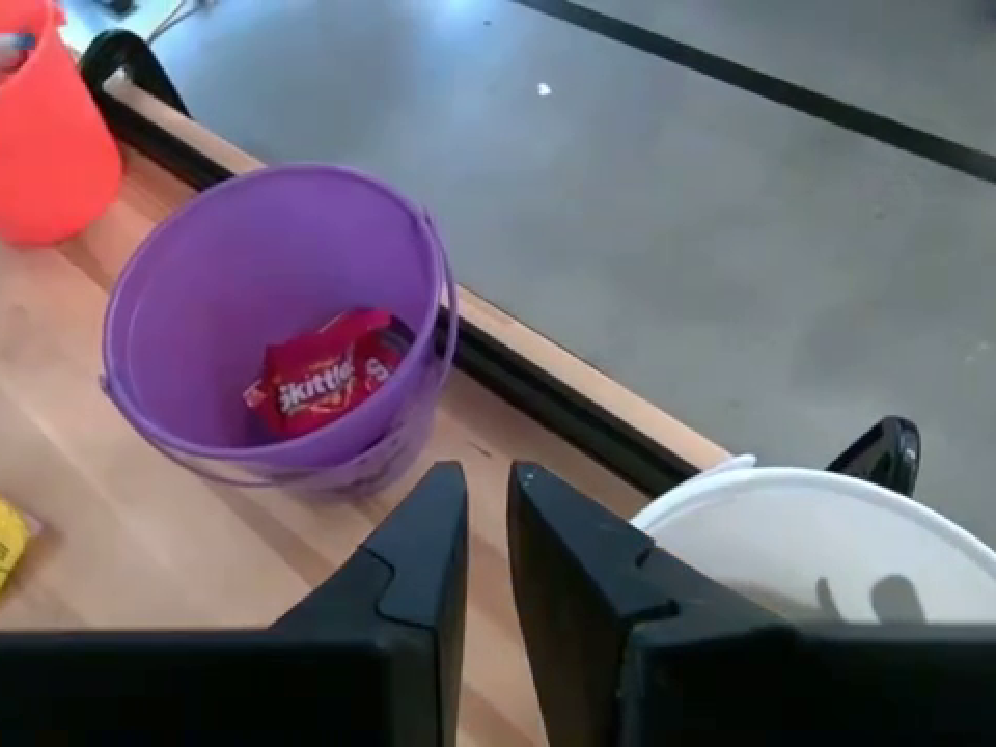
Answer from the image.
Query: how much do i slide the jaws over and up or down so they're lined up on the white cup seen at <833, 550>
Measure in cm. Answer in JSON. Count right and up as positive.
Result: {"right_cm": 13.6, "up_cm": -9.1}
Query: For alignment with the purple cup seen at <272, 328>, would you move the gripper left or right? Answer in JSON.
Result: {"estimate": "left"}
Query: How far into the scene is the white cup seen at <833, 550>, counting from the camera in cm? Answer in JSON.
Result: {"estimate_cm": 24.4}
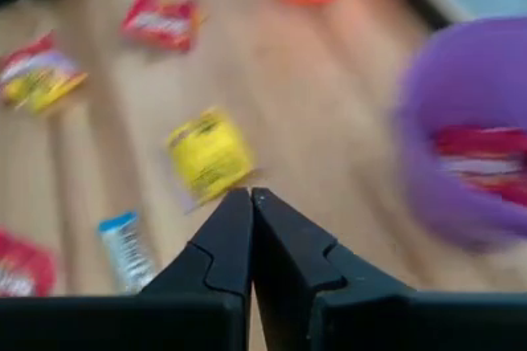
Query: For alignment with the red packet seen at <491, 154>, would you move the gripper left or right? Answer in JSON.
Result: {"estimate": "right"}
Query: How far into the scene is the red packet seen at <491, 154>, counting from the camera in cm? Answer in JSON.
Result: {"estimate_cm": 32.6}
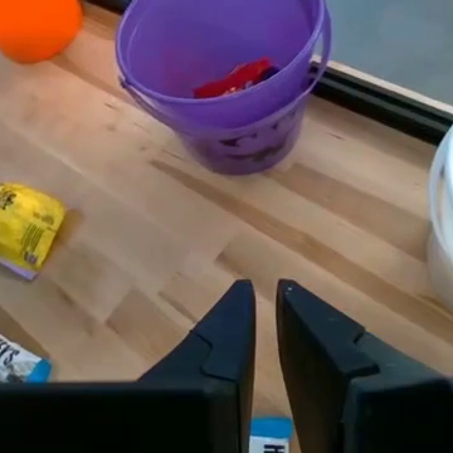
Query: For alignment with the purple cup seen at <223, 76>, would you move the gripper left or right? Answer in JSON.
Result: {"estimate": "left"}
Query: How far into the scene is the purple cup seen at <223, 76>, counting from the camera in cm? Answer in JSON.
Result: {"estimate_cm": 38.4}
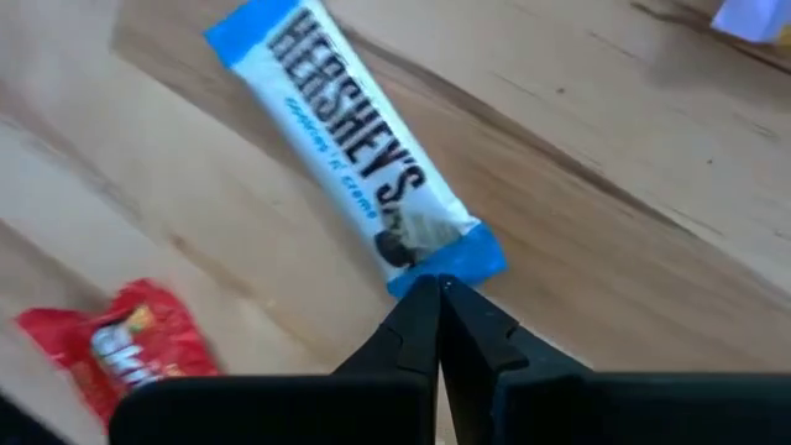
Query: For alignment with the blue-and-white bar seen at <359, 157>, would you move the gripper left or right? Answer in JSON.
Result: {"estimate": "left"}
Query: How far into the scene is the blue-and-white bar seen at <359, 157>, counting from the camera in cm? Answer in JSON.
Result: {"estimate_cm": 10.3}
